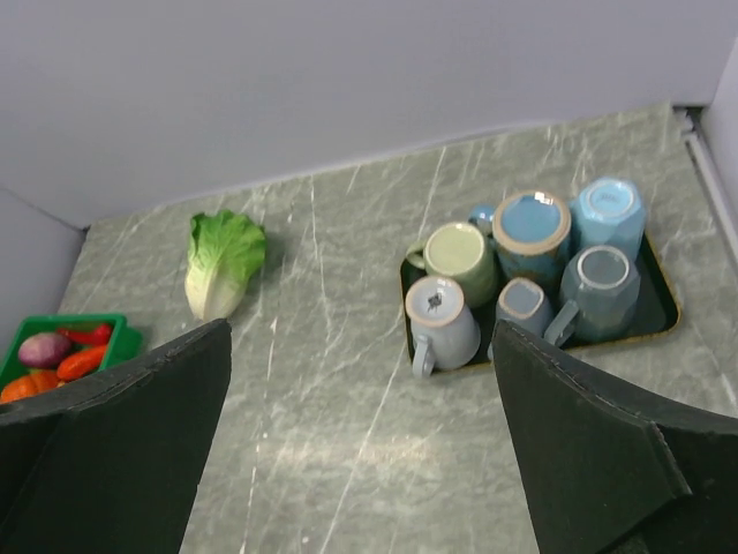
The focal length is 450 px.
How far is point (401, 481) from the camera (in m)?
0.535
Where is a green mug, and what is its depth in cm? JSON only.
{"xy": [457, 253], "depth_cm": 54.0}
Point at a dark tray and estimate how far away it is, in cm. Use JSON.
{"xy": [657, 311], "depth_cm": 52.1}
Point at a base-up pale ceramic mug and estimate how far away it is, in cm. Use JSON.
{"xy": [446, 335], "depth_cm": 50.9}
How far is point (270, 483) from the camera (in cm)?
58.7
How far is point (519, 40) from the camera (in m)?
0.572
